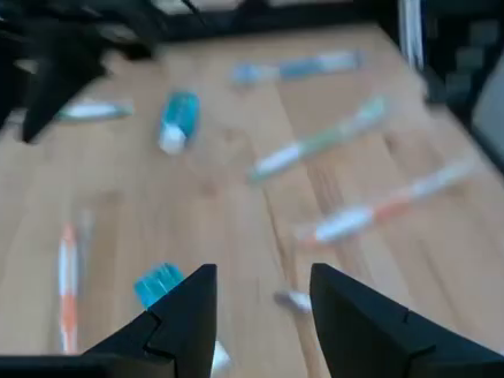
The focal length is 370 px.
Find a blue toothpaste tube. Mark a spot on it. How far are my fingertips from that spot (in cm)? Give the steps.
Where the fingertips would meet: at (261, 276), depth ≈ 11.0 cm
Blue toothpaste tube: at (341, 61), depth ≈ 49.3 cm
Ahead = object depth - fingertip depth = 49.3 - 11.0 = 38.3 cm
Right of the fingertips ≈ 14.1 cm
Down from the fingertips ≈ -21.8 cm
Straight-line distance = √(ahead² + right² + down²) = √(38.3² + 14.1² + (-21.8)²) = 46.3 cm
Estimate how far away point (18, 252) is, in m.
0.327
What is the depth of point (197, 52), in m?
0.532
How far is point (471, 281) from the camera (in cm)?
29.1
